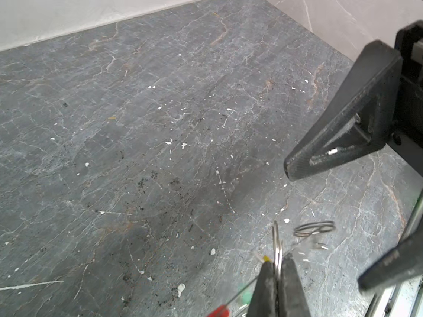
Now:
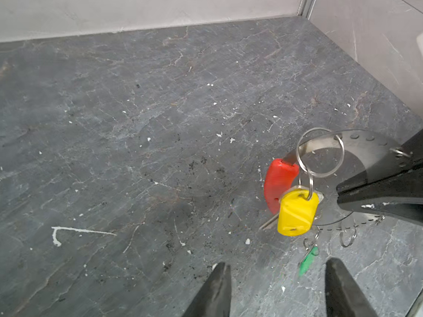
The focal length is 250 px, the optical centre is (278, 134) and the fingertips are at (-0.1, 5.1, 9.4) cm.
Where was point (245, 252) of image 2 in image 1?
[211, 264]
